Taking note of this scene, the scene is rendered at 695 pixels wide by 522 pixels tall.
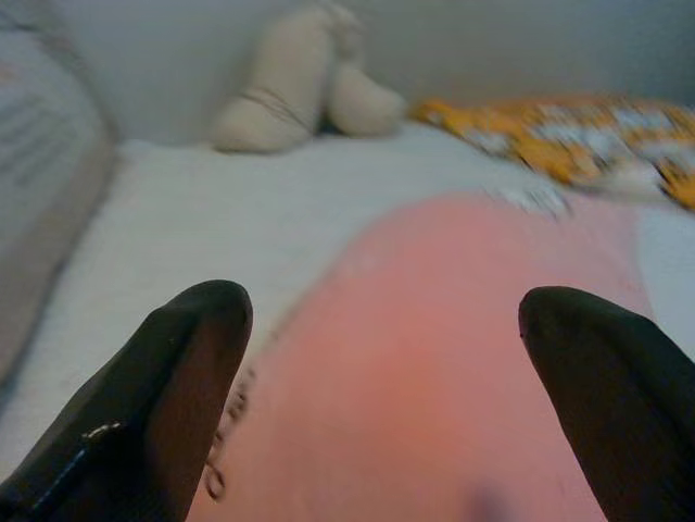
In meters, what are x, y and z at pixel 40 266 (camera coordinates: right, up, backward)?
(-0.334, -0.004, -0.464)

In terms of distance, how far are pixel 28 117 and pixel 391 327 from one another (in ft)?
1.954

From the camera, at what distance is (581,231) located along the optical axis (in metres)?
0.323

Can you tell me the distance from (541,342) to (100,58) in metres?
1.123

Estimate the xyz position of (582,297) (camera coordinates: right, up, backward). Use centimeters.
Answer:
(4.6, -0.7, -8.9)

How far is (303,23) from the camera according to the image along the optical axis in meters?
0.927

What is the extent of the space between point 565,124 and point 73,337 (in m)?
1.130

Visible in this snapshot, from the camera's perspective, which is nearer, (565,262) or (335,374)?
(335,374)

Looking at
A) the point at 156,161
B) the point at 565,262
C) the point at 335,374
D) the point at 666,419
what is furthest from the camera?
the point at 156,161

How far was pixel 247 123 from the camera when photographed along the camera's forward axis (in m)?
0.907

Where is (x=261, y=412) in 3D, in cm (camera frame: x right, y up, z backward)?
(-4.0, -6.4, -18.8)

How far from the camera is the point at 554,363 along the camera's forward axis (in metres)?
0.093

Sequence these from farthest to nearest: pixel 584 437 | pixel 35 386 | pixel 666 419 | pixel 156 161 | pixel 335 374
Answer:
pixel 156 161, pixel 35 386, pixel 335 374, pixel 584 437, pixel 666 419

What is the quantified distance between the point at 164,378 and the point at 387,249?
0.224 metres

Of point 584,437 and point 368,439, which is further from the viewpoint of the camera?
point 368,439

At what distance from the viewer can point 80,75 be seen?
855 millimetres

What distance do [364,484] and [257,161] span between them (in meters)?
0.812

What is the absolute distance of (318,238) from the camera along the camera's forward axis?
59.3cm

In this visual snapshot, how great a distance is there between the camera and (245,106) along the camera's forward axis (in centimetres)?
91.7

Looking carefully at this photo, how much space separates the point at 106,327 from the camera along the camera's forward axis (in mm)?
424

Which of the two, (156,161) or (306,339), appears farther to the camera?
(156,161)

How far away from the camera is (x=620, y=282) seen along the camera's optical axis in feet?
0.933

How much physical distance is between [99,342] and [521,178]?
28.14 inches
